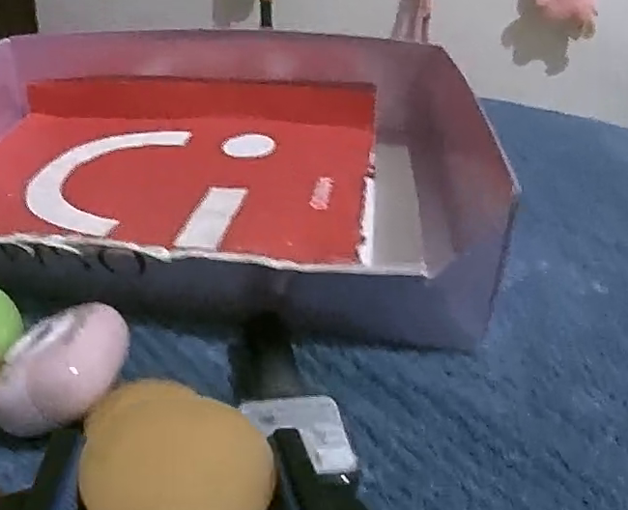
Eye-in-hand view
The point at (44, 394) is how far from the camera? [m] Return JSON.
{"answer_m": 0.152}
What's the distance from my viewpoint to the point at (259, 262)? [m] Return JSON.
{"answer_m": 0.196}
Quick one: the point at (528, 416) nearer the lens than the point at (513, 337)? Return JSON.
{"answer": true}
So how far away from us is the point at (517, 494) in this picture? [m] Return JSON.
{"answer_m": 0.168}
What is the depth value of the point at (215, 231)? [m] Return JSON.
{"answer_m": 0.282}
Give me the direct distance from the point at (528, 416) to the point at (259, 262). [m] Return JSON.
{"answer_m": 0.110}
